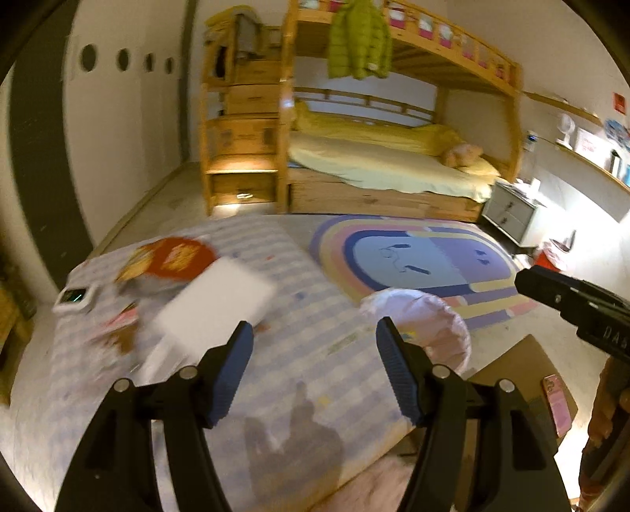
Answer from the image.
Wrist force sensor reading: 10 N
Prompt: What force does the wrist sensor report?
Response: 10 N

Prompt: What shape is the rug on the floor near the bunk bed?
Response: The rug is a rounded oval.

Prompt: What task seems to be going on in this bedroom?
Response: It looks like items on the checked table are being cleared up, perhaps into the lined bin.

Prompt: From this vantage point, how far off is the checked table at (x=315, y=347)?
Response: 260 millimetres

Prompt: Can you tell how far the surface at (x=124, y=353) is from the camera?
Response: 210 millimetres

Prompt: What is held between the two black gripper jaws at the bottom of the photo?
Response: Nothing, they are open and empty.

